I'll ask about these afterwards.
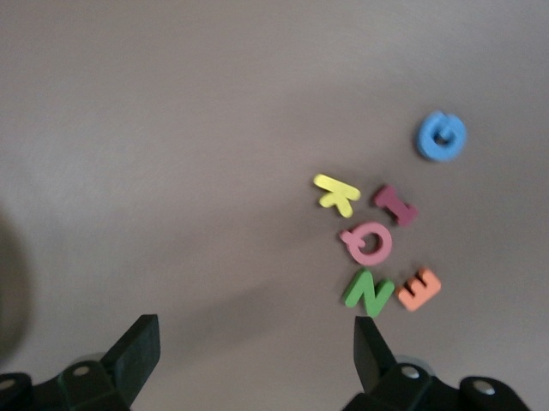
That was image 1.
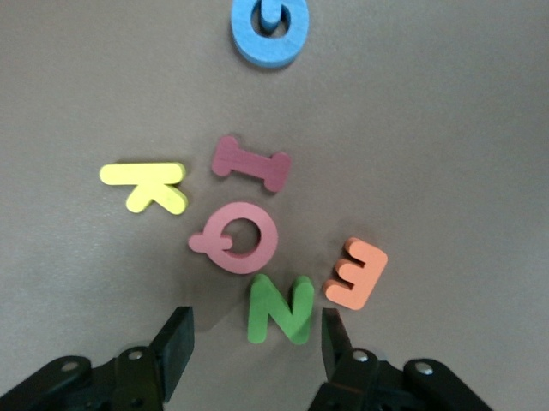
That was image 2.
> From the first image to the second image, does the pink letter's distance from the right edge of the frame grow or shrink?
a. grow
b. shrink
a.
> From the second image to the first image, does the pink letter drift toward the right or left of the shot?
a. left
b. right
b.
